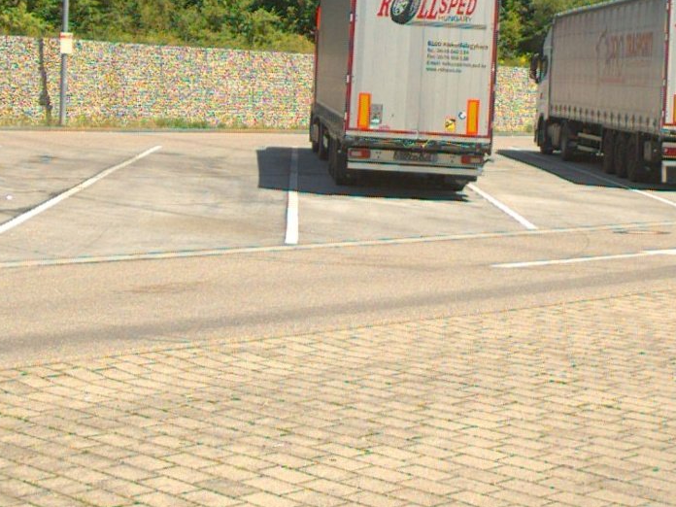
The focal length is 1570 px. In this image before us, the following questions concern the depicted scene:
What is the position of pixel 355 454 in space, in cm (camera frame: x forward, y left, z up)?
(667, -8, -80)

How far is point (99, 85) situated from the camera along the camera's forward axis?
4941cm

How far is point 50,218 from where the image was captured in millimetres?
20581

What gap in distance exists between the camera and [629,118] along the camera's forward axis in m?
35.2

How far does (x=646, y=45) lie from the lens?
110 feet

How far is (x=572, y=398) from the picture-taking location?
8054mm

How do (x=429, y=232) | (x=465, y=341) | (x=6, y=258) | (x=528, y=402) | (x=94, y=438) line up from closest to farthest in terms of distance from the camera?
(x=94, y=438) < (x=528, y=402) < (x=465, y=341) < (x=6, y=258) < (x=429, y=232)

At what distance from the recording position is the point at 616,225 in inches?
928

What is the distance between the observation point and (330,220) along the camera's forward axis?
72.8 ft

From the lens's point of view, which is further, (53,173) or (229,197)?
(53,173)

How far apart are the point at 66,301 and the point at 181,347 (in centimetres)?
371

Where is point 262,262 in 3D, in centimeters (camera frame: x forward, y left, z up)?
(1631, 78, -9)

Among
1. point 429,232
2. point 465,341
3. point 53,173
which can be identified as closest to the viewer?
point 465,341

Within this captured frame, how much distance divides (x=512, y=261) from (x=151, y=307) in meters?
5.64

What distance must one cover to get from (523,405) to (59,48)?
42105 millimetres

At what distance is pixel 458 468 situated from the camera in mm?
6485

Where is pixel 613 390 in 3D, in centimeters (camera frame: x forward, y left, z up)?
(834, -145, -69)

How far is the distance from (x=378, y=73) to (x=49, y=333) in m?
16.5

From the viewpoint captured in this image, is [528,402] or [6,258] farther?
[6,258]

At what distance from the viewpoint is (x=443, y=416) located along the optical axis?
748 cm

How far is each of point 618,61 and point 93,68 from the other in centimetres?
1927

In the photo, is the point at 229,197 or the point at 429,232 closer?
the point at 429,232

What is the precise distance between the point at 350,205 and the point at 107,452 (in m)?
18.3
